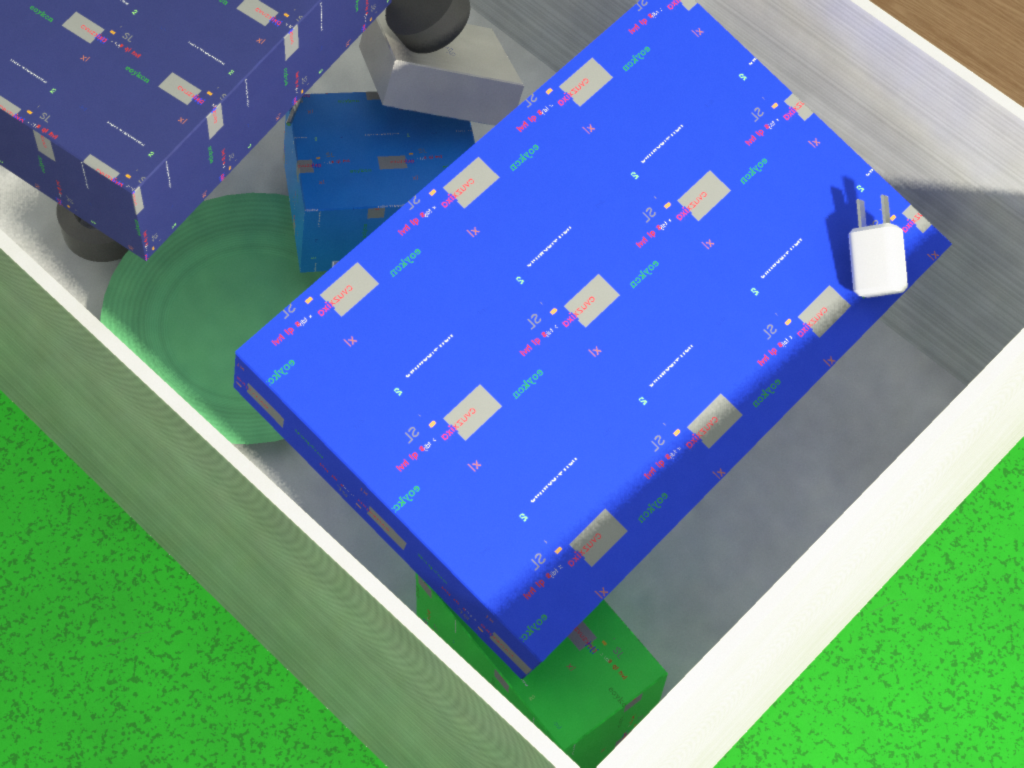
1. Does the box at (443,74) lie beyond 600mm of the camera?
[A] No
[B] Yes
B
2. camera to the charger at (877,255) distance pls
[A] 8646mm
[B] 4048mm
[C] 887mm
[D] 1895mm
C
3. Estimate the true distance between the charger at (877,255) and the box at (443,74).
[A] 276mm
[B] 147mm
A
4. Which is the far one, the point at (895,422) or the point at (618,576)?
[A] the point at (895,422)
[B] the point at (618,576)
A
